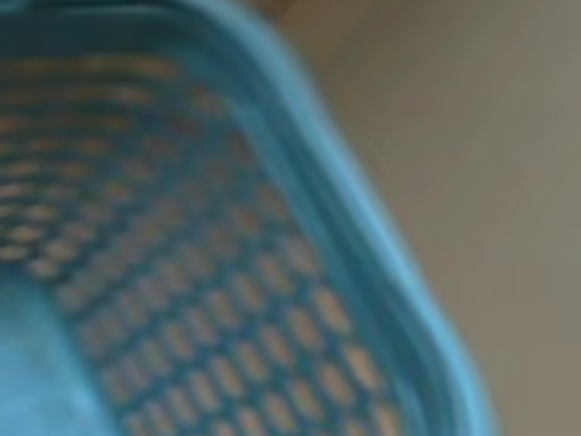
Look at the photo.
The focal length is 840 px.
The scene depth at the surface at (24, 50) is 40.6 cm.
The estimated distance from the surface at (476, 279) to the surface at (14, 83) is 45.4 cm.
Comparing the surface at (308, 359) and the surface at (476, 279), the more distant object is the surface at (476, 279).
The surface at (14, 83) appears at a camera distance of 42.4 cm.
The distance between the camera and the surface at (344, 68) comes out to 83.1 cm.
